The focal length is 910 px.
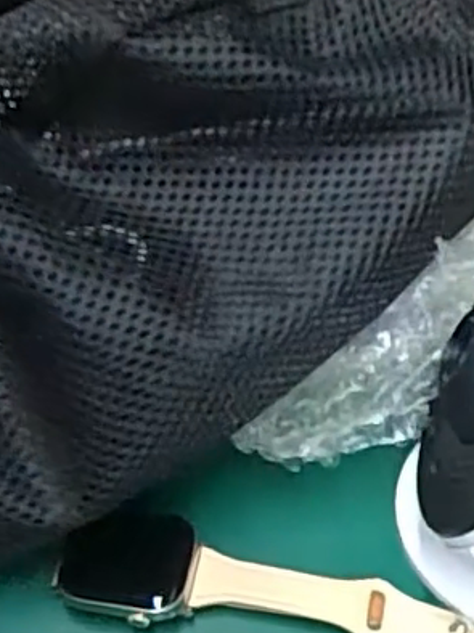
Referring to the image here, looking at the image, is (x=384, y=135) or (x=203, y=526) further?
(x=203, y=526)

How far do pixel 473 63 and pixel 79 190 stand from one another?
0.413 feet

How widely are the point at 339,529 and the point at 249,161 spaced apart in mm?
123

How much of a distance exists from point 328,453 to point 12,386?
0.321ft

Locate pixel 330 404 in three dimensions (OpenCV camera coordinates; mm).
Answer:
(30, 28, 290)

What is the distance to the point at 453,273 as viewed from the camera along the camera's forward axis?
0.292m

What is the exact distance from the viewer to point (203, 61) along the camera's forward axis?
0.257 m

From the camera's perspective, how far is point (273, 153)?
27.2 centimetres

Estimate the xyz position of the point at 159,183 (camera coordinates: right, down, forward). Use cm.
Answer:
(-2.2, -3.8, 27.6)

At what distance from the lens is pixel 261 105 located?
26.2cm

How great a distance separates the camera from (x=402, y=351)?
11.58 inches

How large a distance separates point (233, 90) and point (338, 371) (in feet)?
0.312

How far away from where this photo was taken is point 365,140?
268 millimetres

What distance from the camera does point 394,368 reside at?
29.1cm

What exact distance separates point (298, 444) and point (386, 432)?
28 millimetres

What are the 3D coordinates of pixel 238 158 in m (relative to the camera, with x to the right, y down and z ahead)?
(0.001, -0.045, 0.273)

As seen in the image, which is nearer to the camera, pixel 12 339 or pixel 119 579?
pixel 12 339

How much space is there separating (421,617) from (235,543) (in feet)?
0.216

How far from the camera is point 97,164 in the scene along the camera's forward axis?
0.275 metres

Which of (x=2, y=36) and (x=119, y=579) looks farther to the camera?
(x=119, y=579)

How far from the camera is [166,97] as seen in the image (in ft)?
0.864
